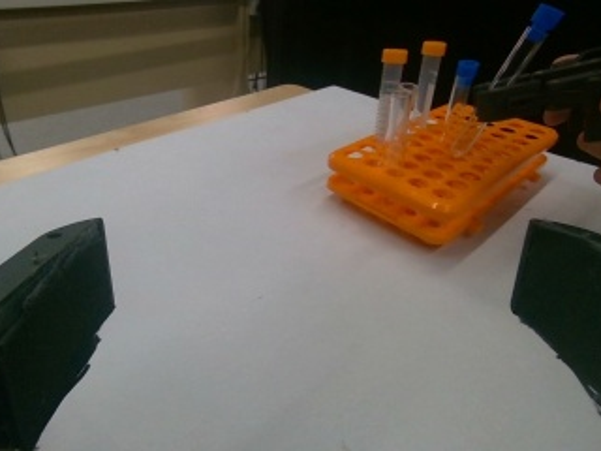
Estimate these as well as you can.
At what distance from the camera does the spot at pixel (228,134) appear in inches? A rough figure will do. Answer: 20 inches.
Guess how far the spot at pixel (261,254) is from the lens. Measure in inches. A rough figure will do. Answer: 13 inches.
Depth to the spot at pixel (158,248), please. Measure in inches. A rough figure will do. Answer: 13 inches.
nearer the camera? the spot at pixel (66,419) or the spot at pixel (230,207) Answer: The spot at pixel (66,419).
